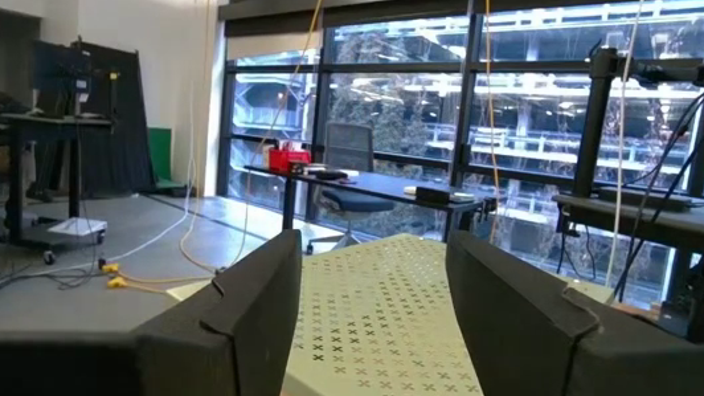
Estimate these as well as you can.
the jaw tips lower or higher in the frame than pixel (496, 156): lower
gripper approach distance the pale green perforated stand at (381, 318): 15.1 cm
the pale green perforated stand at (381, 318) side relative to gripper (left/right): right
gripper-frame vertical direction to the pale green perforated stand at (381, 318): down
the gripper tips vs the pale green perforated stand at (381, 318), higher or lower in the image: higher
